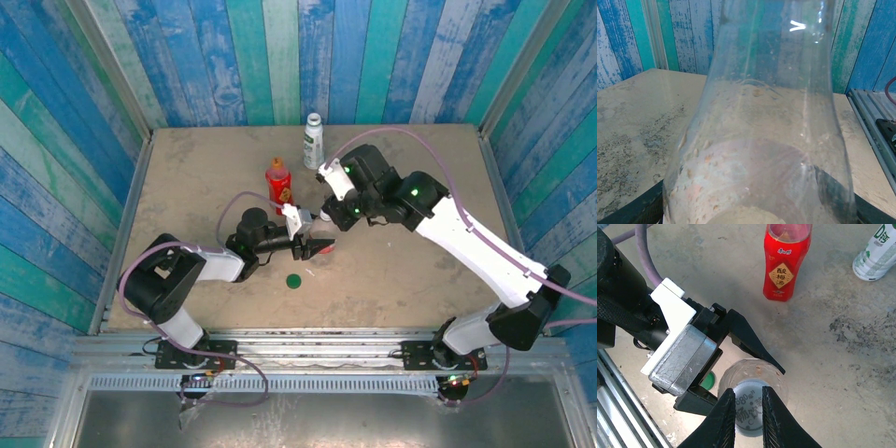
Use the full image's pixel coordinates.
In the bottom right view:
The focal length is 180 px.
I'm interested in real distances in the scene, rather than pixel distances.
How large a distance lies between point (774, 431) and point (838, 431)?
33.4 cm

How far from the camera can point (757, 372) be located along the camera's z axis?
0.535 ft

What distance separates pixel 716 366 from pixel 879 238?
0.37 m

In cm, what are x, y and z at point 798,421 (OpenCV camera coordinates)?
(9.5, 15.9, 33.1)

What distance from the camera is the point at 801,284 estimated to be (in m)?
0.40

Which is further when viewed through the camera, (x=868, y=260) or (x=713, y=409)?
(x=868, y=260)

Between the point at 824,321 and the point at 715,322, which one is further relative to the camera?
the point at 824,321

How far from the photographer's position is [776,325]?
0.38m

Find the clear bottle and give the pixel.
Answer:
[777,385]

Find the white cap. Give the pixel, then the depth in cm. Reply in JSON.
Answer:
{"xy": [749, 410], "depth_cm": 10.1}

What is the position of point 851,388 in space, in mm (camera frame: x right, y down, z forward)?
(194, 99, 338)

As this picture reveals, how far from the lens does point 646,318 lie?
173mm

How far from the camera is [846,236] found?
0.42 metres

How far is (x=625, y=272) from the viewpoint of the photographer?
5.77 inches

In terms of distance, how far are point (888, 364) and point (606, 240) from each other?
1.456 feet

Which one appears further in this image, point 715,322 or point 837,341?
point 837,341

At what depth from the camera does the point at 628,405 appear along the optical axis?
365 mm

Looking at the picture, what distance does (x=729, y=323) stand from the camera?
0.602 ft

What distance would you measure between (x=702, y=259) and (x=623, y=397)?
0.35m
